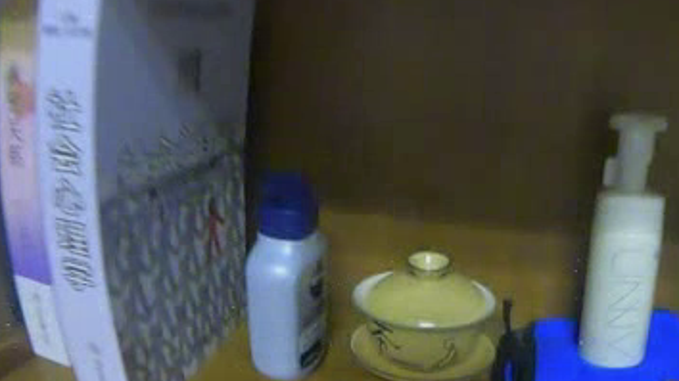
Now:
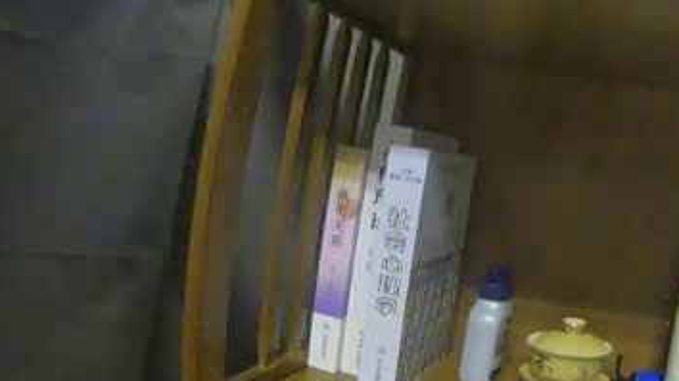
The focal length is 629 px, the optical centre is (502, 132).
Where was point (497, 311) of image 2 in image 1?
[293, 256]
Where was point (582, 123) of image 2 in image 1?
out of view
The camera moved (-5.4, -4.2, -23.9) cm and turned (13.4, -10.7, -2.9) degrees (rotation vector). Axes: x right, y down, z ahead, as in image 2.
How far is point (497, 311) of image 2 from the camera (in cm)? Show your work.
Same point in image 1: (293, 256)
Lens distortion: too large to triangulate
Depth by eye ≈ 53.1 cm
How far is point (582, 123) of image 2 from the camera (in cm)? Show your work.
Same point in image 1: out of view, so can't triangulate
Depth by eye ≈ 66.5 cm
